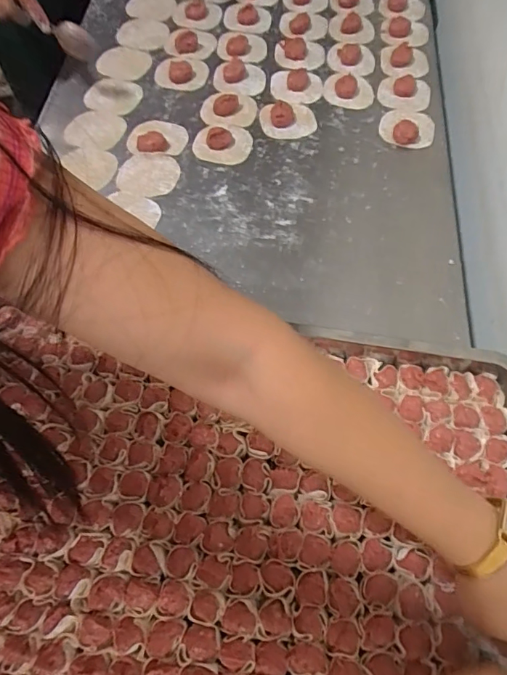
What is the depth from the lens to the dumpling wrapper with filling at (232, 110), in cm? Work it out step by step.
Edges: (200, 108), (257, 112)
True span across the line of sight ≈ 8.8 cm
Span in the image = √((257 − 200)² + (112 − 108)²) = 57 px
Focal length ≈ 470 px
Distance from the camera = focal length × true span / span in the image = 470 × 8.8 / 57 = 72.6 cm
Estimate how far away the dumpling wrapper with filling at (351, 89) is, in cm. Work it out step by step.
Edges: (323, 91), (373, 91)
True span across the line of sight ≈ 8.1 cm
Span in the image = 373 − 323 = 50 px
Distance from the camera = focal length × true span / span in the image = 470 × 8.1 / 50 = 76.1 cm
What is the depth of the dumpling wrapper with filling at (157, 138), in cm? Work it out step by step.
Edges: (128, 137), (188, 140)
True span across the line of sight ≈ 8.8 cm
Span in the image = √((188 − 128)² + (140 − 137)²) = 60 px
Distance from the camera = focal length × true span / span in the image = 470 × 8.8 / 60 = 68.9 cm
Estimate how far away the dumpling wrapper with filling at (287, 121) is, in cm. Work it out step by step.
Edges: (259, 120), (316, 120)
True span across the line of sight ≈ 8.8 cm
Span in the image = 316 − 259 = 57 px
Distance from the camera = focal length × true span / span in the image = 470 × 8.8 / 57 = 72.6 cm
